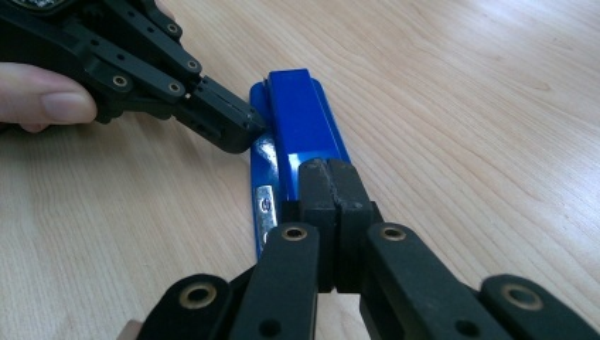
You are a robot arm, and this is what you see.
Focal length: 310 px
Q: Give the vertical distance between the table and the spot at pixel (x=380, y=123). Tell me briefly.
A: The spot at pixel (x=380, y=123) is 0.0 centimetres above the table.
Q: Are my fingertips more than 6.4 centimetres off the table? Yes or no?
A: No
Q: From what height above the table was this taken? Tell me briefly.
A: The lens's height over the table is 14.7 centimetres.
